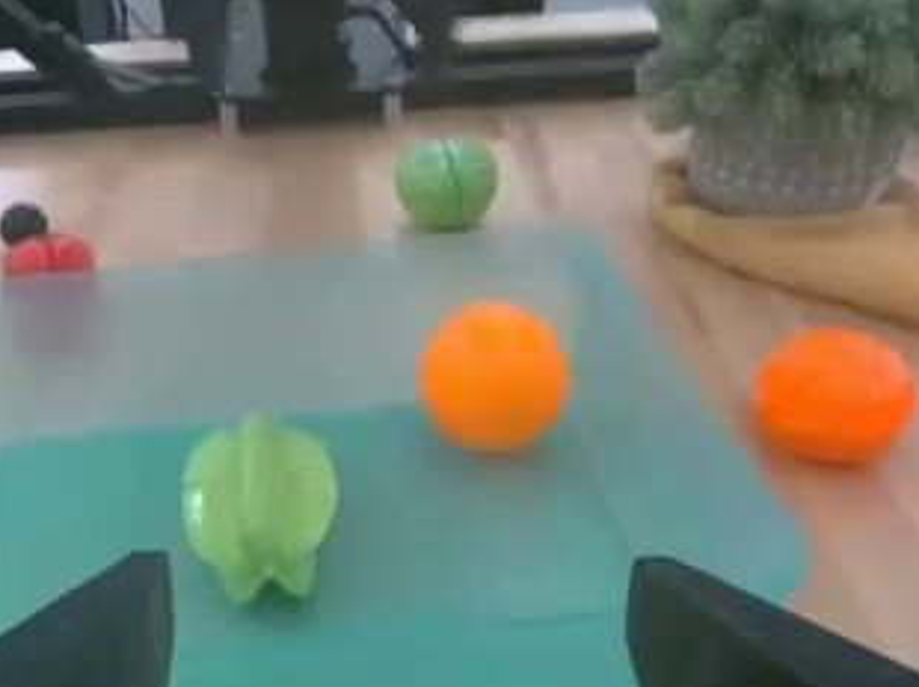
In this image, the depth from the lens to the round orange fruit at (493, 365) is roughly 33.4 centimeters.
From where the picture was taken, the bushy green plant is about 38.1 centimeters away.
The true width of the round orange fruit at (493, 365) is 5.2 centimeters.
